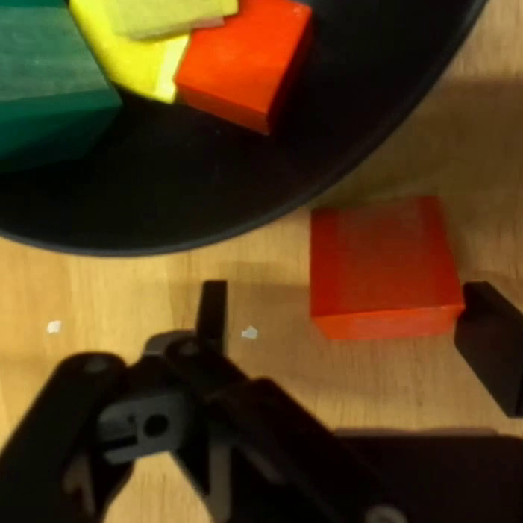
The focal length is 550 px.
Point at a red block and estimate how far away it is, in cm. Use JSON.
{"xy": [385, 280], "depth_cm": 14.9}
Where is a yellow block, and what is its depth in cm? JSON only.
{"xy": [139, 62], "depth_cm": 15.3}
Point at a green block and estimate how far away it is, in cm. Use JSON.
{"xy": [10, 94], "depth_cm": 12.6}
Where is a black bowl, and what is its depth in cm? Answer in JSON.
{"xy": [186, 180], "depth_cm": 15.1}
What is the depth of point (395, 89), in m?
0.117
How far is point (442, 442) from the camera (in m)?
0.094
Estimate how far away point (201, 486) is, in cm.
11.0
